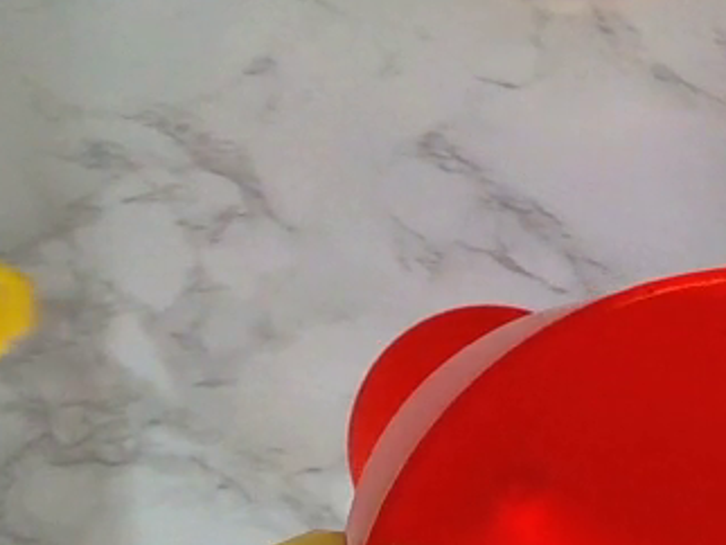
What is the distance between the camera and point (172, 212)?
0.38 metres

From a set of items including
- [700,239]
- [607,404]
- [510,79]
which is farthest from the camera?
[510,79]

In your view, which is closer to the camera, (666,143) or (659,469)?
(659,469)

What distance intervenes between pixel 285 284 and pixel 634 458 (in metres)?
0.25

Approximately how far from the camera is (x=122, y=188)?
0.39 metres

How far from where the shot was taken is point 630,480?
0.424 ft

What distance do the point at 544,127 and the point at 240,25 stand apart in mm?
144

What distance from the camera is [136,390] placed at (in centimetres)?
36.7

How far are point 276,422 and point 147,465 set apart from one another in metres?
0.06

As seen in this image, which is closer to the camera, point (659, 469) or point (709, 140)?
point (659, 469)

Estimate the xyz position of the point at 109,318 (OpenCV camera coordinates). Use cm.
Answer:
(-10.8, 2.0, 37.7)

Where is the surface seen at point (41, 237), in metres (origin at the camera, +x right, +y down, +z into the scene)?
(-0.143, -0.016, 0.391)

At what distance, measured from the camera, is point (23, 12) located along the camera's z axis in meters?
0.42

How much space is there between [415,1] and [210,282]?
0.494 feet

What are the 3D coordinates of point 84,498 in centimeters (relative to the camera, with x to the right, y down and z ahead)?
(-11.3, 9.2, 36.1)

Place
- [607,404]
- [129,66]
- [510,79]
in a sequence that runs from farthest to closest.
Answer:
1. [129,66]
2. [510,79]
3. [607,404]

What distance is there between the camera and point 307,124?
0.38 metres

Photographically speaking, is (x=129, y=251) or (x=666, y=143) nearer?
(x=666, y=143)

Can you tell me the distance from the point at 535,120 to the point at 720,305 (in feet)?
0.85

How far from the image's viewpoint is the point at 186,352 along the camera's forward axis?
36.7 centimetres

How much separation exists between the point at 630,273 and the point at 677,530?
0.22 meters

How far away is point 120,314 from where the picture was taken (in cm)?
37.6

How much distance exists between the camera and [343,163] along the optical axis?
37.3 cm
